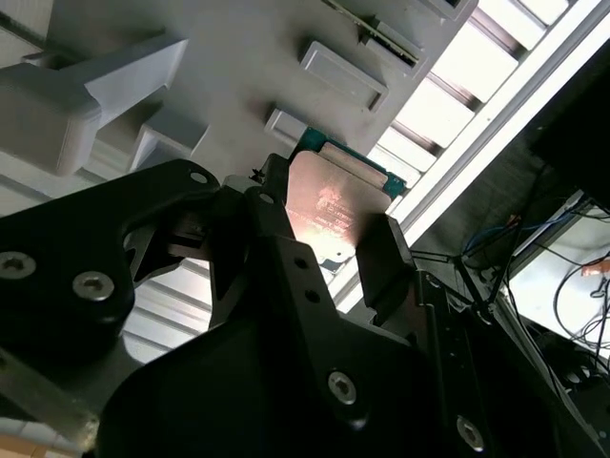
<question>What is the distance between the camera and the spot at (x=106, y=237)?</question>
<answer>7.5 centimeters</answer>
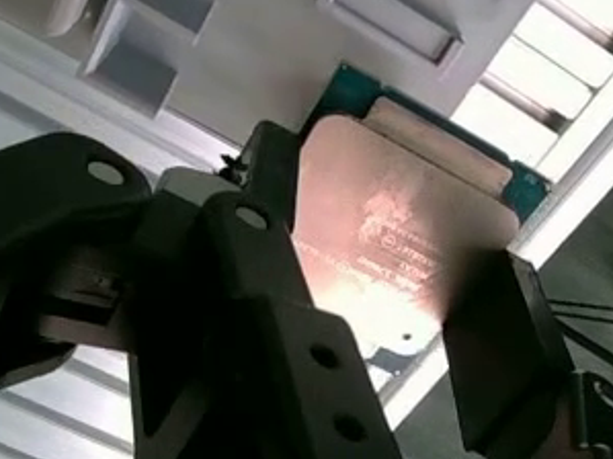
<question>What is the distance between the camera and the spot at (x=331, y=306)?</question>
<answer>15.5 centimeters</answer>
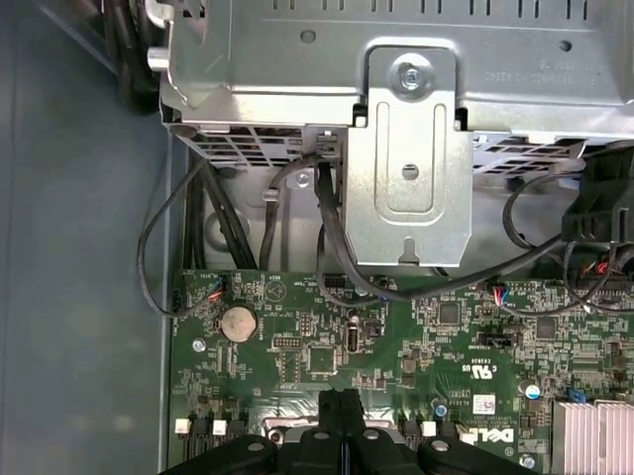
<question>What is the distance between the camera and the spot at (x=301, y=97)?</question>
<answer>15.2 centimeters</answer>
